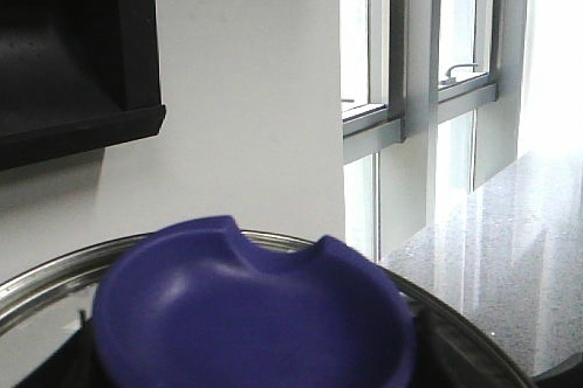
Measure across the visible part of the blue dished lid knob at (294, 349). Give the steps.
True size ~ 5.8 cm
Edge pixels: (94, 310), (412, 373)
Size in pixels = sqrt((412 - 94)**2 + (373 - 310)**2) = 324 px
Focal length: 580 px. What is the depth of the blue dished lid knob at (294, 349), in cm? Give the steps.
Distance from the camera = focal length * true size / size in pixels = 580 * 5.8 / 324 = 10.4 cm
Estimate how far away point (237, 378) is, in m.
0.105
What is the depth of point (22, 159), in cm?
35.2
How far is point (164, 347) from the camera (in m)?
0.109
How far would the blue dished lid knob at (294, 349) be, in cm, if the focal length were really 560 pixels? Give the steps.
Distance from the camera = focal length * true size / size in pixels = 560 * 5.8 / 324 = 10.0 cm
